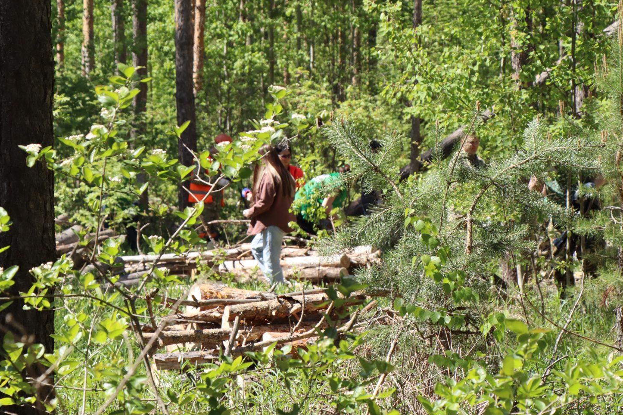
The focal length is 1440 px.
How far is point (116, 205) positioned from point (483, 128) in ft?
18.4

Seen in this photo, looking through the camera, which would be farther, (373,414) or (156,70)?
(156,70)

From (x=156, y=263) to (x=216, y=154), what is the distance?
1.53ft

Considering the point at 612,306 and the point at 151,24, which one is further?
the point at 151,24

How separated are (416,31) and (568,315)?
9.20m

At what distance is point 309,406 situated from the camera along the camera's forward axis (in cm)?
832

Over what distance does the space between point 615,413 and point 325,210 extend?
9954mm

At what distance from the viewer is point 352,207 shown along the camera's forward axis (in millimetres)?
21634

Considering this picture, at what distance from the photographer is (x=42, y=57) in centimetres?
640

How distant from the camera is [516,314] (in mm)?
10957

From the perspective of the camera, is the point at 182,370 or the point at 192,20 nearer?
the point at 182,370

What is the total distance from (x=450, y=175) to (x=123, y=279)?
8.92 metres

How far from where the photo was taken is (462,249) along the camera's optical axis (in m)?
8.64

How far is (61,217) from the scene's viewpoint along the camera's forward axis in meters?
21.1

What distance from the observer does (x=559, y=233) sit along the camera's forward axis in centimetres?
1285

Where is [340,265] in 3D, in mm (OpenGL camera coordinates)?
(318, -633, -15717)

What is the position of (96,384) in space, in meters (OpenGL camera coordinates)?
(-1.00, -0.82, -6.71)

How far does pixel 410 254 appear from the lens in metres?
8.34

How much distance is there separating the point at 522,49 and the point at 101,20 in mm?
38833

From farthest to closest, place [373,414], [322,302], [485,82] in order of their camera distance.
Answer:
1. [485,82]
2. [322,302]
3. [373,414]

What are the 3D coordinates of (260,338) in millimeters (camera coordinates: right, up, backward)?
(-394, -1009, -11127)

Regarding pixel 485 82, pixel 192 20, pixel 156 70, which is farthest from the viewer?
pixel 156 70

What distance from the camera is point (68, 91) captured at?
79.5 ft
